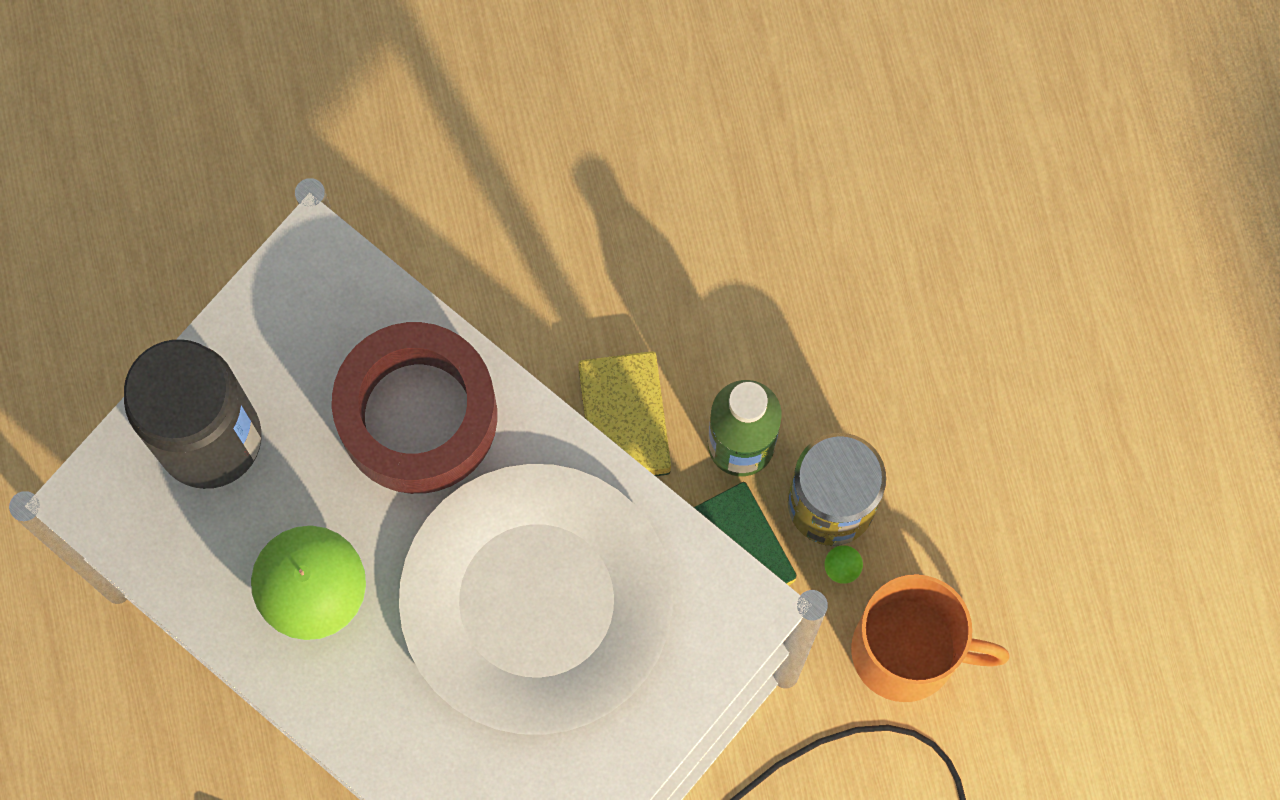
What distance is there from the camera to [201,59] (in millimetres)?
2418

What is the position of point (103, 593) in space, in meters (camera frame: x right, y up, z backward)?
(-0.438, -0.158, -2.255)

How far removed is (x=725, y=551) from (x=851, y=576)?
358 millimetres

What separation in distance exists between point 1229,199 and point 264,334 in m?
0.886

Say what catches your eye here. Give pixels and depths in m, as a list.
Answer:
- plate [535, 599]: 1.937 m
- ball [843, 564]: 2.281 m

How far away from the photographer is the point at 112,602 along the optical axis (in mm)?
2301

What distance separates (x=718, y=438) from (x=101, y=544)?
0.534 meters

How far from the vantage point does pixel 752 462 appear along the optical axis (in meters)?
2.280

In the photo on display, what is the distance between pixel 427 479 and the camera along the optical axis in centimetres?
191.6

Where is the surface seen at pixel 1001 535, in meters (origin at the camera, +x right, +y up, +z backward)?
(0.303, -0.114, -2.319)

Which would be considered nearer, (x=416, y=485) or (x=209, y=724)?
(x=416, y=485)

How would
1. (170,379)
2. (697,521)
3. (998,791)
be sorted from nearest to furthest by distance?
(170,379), (697,521), (998,791)

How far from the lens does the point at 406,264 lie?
93.48 inches

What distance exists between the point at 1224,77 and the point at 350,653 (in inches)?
38.42

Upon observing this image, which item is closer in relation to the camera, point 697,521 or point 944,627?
point 697,521

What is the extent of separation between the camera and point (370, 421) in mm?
1971

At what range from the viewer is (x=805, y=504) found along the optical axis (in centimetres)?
221.7

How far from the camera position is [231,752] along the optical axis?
2.277 meters
